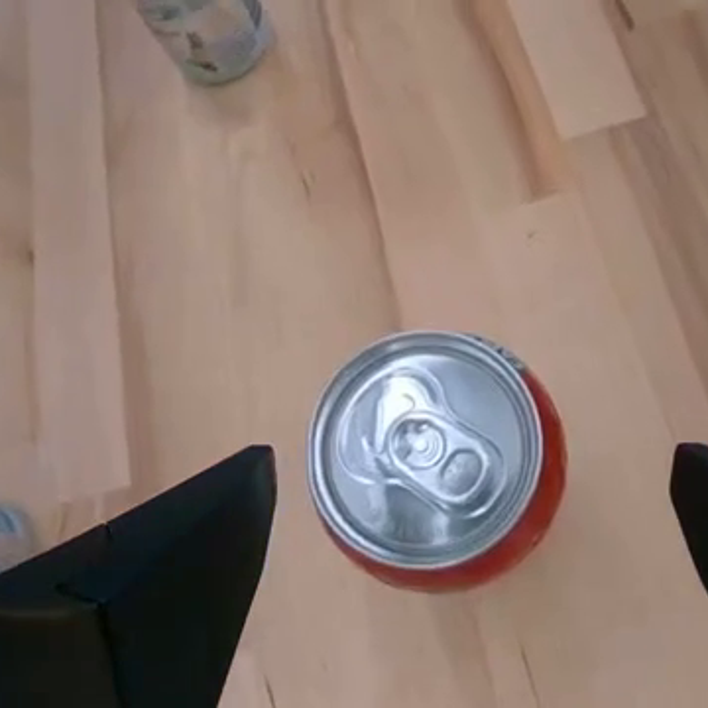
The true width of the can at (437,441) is 59mm.
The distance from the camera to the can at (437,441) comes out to 142mm.
